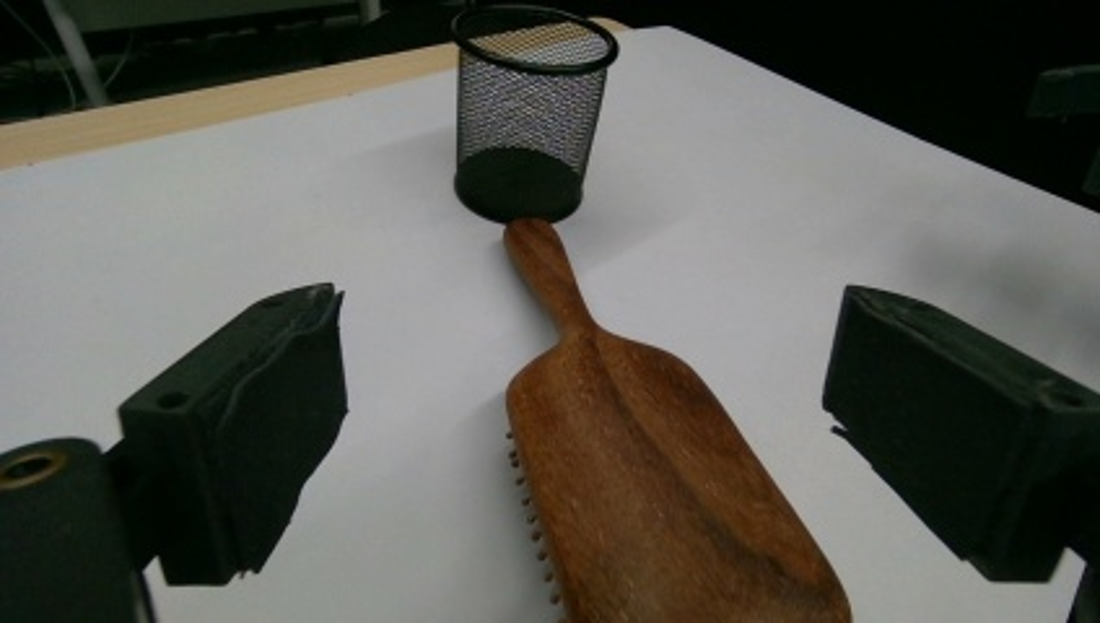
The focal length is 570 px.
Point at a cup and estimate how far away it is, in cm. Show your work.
Pixel: (533, 110)
Opposite edges: (457, 112), (597, 112)
Size in the image = 597 - 457 = 140 px
Physical size: about 7.7 cm
Depth = focal length * physical size / size in the image = 570 * 7.7 / 140 = 31.4 cm
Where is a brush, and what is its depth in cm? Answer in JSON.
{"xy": [649, 478], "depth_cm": 18.2}
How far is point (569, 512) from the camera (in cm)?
17.7
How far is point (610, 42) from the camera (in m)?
0.306
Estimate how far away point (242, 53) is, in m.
1.755
